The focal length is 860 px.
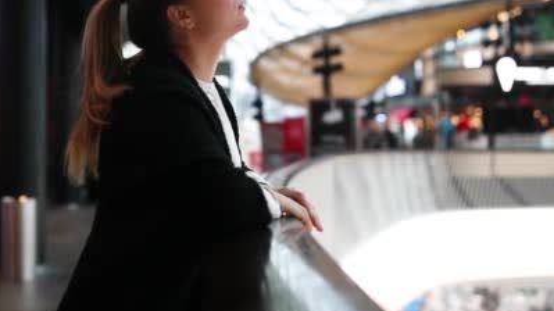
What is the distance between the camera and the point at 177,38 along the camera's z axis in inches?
96.9

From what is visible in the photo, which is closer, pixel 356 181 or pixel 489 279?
pixel 356 181

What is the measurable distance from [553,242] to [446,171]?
19.5 feet

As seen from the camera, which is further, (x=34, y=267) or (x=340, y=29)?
(x=340, y=29)

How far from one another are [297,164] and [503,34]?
24882 millimetres

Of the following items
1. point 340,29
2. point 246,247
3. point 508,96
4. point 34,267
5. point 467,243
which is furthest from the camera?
point 340,29

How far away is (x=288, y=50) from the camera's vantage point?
59.2 metres

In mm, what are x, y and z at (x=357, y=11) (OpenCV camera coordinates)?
(4680, -8370, 50089)

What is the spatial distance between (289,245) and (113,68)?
74 cm

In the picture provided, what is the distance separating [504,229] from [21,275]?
23528 mm

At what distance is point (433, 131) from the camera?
51639mm

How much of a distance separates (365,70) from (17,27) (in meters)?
50.0

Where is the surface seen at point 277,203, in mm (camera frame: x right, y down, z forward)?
(0, 125, 2248)

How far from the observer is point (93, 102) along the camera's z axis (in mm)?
2255

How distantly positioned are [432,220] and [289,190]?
88.6 feet

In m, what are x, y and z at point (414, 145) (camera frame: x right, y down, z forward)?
(7.31, -0.56, 46.07)

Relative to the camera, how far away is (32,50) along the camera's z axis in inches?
551

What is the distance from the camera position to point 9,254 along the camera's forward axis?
12652mm

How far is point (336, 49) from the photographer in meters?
32.2

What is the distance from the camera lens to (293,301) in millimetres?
1520

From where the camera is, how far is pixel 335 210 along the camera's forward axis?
59.1 feet

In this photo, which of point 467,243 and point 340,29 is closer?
point 467,243

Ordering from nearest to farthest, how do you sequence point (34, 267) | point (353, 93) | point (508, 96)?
point (34, 267)
point (508, 96)
point (353, 93)
